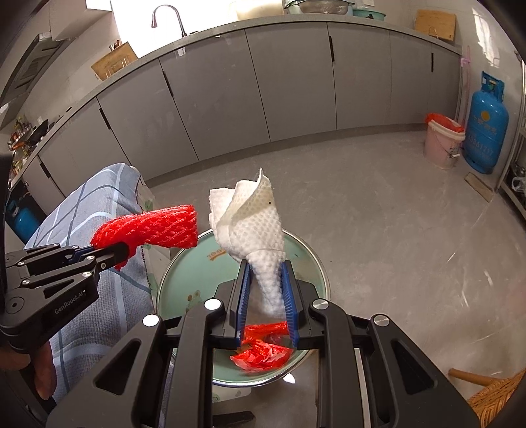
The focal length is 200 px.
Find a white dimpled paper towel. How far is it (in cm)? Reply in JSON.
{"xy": [245, 223], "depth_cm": 12.7}
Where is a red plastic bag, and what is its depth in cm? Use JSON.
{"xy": [263, 356], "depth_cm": 19.9}
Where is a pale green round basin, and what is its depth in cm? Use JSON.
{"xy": [192, 278], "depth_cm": 29.4}
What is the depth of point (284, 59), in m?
0.754
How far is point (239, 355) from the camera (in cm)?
20.6
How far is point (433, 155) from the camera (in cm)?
82.4
